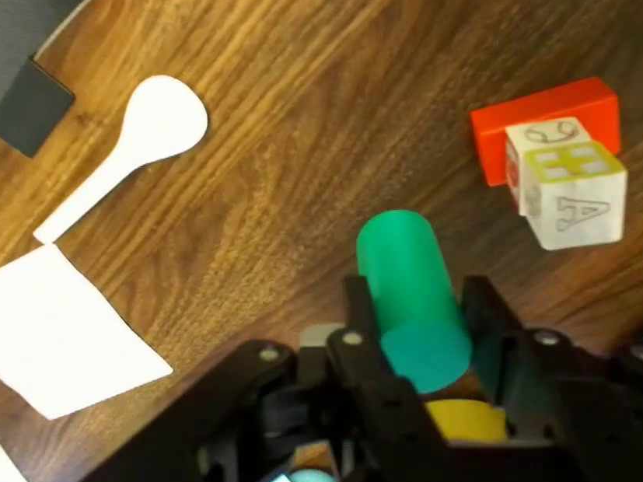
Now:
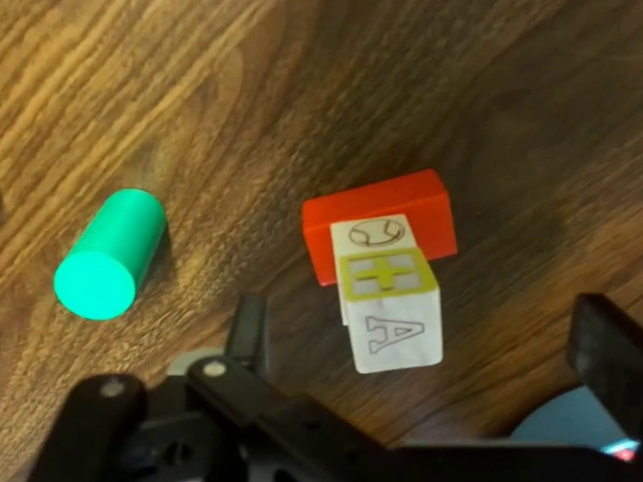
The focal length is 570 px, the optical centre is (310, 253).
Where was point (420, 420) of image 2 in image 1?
[559, 319]
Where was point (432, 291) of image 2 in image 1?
[620, 173]
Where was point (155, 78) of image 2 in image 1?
[348, 1]
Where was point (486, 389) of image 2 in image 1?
[626, 290]
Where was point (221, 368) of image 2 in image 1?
on the gripper
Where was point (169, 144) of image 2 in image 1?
[354, 62]
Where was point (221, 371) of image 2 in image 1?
on the gripper
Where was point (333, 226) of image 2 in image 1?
[507, 129]
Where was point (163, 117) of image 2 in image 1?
[352, 38]
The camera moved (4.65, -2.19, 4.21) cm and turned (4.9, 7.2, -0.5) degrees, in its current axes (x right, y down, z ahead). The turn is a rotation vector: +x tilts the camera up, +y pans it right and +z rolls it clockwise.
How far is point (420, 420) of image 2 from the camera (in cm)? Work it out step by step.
Same point in image 1: (559, 319)
Lens distortion: small
With the camera's turn undone = (559, 319) rotated by (-4.9, -7.2, 0.5) degrees = (480, 367)
Shift in x = 480 - 420 = 60 px
Pixels from centre = 480 - 310 = 170 px
Depth = (focal length × move right - pixels from centre × move ahead) / shift = (570 × 4.65 - 170 × 4.21) / 60 = (2650.5 - 715.7) / 60 = 1934.8 / 60 = 32.2 cm
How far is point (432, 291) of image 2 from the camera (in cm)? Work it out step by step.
Same point in image 1: (620, 173)
Lens distortion: small
With the camera's turn undone = (620, 173) rotated by (-4.9, -7.2, 0.5) degrees = (531, 228)
Shift in x = 531 - 432 = 99 px
Pixels from centre = 531 - 310 = 221 px
Depth = (focal length × move right - pixels from centre × move ahead) / shift = (570 × 4.65 - 221 × 4.21) / 99 = (2650.5 - 930.41) / 99 = 1720.09 / 99 = 17.4 cm
